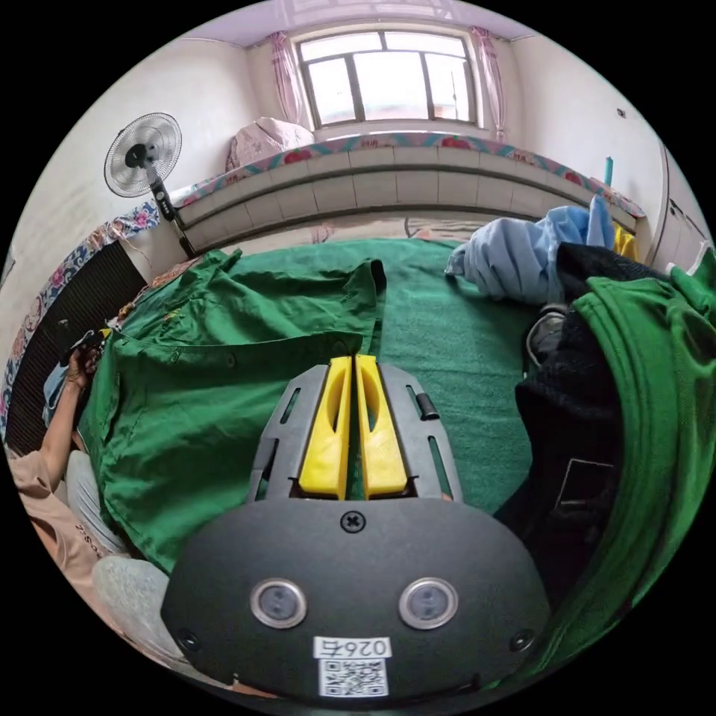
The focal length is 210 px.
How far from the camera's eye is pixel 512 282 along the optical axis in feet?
1.018

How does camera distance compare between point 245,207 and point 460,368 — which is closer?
point 460,368

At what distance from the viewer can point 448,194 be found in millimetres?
1015

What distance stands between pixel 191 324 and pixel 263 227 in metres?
1.276

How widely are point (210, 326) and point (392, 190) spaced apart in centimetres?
131.9

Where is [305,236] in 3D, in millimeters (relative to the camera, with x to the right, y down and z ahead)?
(-223, -514, 736)

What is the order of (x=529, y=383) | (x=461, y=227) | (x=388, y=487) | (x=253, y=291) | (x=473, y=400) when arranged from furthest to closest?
(x=461, y=227), (x=253, y=291), (x=473, y=400), (x=529, y=383), (x=388, y=487)

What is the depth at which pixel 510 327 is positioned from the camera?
1.060ft

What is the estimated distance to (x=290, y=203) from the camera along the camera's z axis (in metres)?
1.164

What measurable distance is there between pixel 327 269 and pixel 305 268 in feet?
0.314

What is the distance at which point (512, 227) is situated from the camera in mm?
287

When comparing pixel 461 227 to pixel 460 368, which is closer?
pixel 460 368

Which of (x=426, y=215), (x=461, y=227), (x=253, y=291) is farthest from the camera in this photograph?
(x=426, y=215)

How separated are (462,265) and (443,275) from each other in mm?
61

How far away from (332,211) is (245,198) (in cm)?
66.2

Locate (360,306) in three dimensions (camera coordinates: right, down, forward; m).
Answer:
(0.000, -0.100, 0.359)

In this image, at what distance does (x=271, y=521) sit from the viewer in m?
0.044

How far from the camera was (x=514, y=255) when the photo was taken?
294 millimetres

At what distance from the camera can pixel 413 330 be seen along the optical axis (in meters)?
0.348

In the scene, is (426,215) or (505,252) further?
(426,215)

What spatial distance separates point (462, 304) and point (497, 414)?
0.732ft

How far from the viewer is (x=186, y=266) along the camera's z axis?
0.854 metres

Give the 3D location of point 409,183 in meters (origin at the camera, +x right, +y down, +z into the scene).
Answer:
(0.306, -1.124, 1.003)
